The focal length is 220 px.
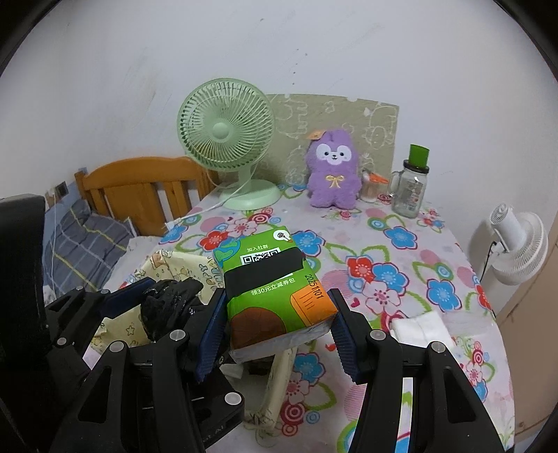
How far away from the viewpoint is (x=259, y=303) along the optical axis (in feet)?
0.33

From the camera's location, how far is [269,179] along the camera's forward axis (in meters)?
0.68

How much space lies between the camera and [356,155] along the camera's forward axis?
0.51 meters

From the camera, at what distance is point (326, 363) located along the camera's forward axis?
0.740 feet

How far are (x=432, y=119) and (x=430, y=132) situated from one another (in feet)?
0.14

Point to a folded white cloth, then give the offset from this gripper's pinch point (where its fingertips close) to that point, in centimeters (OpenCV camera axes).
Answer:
(422, 327), offset (19.3, 8.3, 9.3)

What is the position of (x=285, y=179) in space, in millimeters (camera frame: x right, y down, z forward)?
(26, -187, 665)

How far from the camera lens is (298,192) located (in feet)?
2.01

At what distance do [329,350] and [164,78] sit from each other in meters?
0.86

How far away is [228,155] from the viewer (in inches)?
16.60

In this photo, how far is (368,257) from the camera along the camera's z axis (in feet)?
1.24

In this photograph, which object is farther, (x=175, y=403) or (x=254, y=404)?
(x=254, y=404)

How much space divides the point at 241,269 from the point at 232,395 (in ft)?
0.22

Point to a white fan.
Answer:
(516,244)

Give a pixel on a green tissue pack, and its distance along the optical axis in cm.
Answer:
[275, 289], 10.5 cm

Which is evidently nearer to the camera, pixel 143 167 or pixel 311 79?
pixel 311 79

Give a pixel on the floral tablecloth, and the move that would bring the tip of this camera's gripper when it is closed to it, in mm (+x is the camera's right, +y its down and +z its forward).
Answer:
[401, 275], offset (219, 29, 204)

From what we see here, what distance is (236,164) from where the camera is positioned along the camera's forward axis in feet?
1.48

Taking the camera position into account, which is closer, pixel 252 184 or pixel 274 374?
pixel 274 374

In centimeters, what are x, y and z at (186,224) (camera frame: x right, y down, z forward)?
(-22.4, -3.6, 49.7)

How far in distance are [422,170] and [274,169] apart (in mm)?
432
